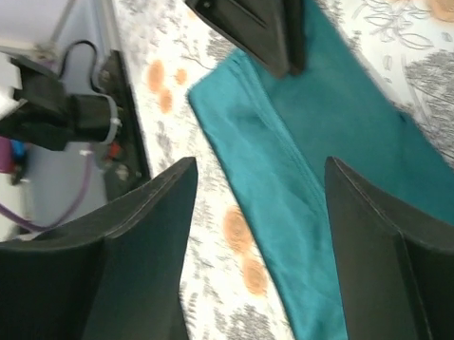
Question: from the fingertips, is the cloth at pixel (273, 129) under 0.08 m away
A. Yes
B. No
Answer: B

